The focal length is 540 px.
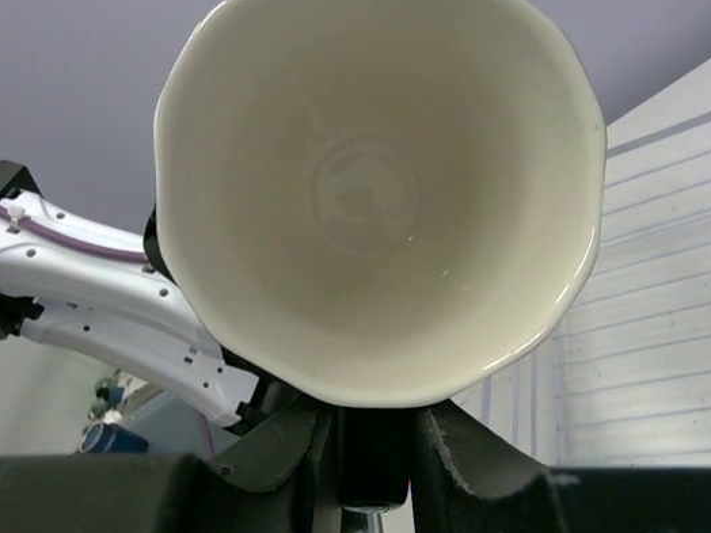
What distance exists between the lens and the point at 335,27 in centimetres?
11.0

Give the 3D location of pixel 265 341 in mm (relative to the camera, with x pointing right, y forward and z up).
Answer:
(-18, 108, -15)

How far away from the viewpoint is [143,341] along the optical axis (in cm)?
46.9

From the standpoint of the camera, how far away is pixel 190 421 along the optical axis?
781 millimetres

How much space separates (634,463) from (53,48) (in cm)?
67.4

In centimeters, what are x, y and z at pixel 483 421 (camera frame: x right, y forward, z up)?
(2.3, 9.6, -2.8)

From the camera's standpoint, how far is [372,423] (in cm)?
11.8

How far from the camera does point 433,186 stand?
13.6cm

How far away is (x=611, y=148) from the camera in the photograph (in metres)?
0.620

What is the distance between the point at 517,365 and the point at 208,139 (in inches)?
18.41

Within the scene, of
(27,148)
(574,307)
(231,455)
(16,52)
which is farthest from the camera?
(27,148)

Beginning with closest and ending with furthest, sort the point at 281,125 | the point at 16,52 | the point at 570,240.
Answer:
1. the point at 570,240
2. the point at 281,125
3. the point at 16,52

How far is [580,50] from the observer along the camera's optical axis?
0.645 meters

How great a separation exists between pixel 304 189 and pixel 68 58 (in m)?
0.568

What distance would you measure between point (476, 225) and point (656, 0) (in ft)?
2.160

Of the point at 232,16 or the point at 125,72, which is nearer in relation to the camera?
the point at 232,16

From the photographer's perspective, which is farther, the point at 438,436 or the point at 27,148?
the point at 27,148

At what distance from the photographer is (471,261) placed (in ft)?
0.415

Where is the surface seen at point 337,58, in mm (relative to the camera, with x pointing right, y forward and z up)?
(-4, 116, 44)

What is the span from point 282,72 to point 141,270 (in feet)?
0.953

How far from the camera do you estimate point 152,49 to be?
23.16 inches

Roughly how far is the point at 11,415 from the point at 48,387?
0.612 ft

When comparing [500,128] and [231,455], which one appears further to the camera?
[500,128]
